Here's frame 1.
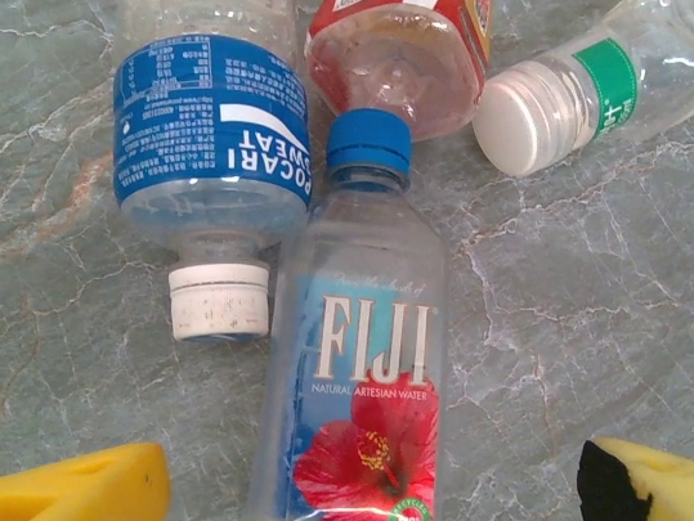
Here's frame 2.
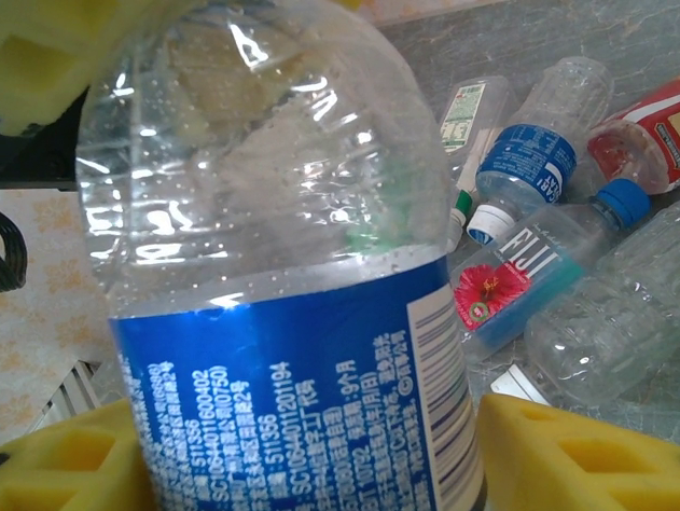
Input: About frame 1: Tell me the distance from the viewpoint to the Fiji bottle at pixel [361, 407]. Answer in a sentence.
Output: The camera's distance to the Fiji bottle at pixel [361, 407] comes out to 14.1 cm.
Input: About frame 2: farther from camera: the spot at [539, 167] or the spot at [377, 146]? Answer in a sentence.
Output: Between the spot at [377, 146] and the spot at [539, 167], the one that lies farther from the camera is the spot at [539, 167].
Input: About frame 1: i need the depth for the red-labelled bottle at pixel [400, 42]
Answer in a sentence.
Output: The estimated depth of the red-labelled bottle at pixel [400, 42] from the camera is 16.3 cm.
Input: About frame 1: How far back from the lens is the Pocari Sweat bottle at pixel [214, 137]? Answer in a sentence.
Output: Measured from the camera, the Pocari Sweat bottle at pixel [214, 137] is 14.6 cm away.
